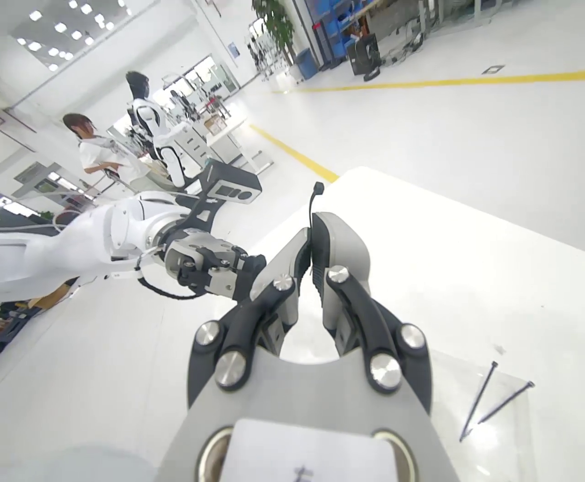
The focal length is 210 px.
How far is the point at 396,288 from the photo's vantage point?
0.36 meters

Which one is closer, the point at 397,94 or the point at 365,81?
the point at 397,94

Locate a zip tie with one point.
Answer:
(319, 188)

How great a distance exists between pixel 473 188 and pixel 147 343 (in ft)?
8.70

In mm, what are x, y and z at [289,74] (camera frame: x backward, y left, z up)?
(-4762, 483, 3552)

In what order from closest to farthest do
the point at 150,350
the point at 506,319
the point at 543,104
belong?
1. the point at 506,319
2. the point at 543,104
3. the point at 150,350

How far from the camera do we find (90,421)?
1439 millimetres

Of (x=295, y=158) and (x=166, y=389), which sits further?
(x=295, y=158)

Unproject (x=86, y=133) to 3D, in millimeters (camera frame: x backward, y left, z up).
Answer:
(-2059, 2266, 928)

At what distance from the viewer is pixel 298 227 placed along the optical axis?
595 millimetres

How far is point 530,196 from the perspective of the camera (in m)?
1.02

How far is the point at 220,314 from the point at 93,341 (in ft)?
8.90

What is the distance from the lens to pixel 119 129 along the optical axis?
527.5cm

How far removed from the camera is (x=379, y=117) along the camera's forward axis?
221.1 centimetres

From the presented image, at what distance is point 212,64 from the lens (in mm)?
5219

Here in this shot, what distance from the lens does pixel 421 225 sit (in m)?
0.42

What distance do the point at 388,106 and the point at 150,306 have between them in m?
3.27

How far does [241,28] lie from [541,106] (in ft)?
20.62
